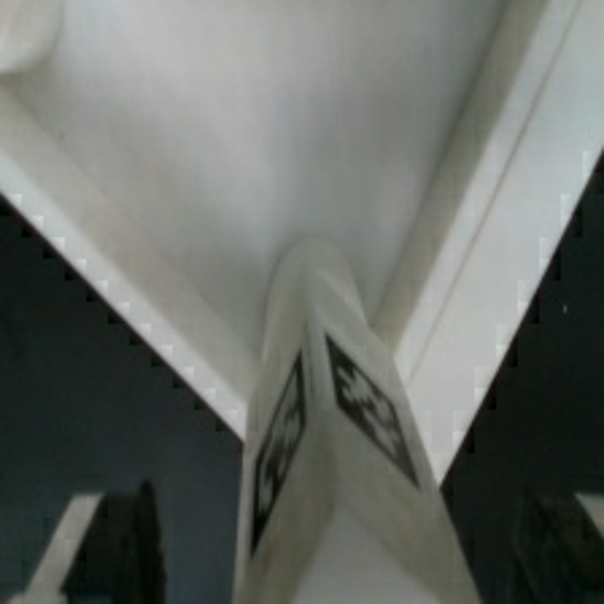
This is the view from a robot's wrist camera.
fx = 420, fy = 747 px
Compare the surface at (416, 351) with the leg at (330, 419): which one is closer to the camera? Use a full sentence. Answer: Of the surface at (416, 351) and the leg at (330, 419), the lower depth value goes to the leg at (330, 419).
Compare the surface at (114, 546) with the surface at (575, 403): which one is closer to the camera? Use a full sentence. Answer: Of the surface at (114, 546) and the surface at (575, 403), the lower depth value goes to the surface at (114, 546).
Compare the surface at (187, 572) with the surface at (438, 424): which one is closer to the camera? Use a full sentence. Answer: Of the surface at (187, 572) and the surface at (438, 424), the lower depth value goes to the surface at (438, 424).
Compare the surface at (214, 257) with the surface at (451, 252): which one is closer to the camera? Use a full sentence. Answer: Of the surface at (214, 257) and the surface at (451, 252), the lower depth value goes to the surface at (451, 252).
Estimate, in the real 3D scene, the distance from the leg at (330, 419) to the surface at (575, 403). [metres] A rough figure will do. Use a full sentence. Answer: The vector from the leg at (330, 419) to the surface at (575, 403) has a length of 0.13 m.
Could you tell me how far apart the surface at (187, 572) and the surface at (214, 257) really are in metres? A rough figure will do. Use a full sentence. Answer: The 3D distance between the surface at (187, 572) and the surface at (214, 257) comes to 0.08 m.
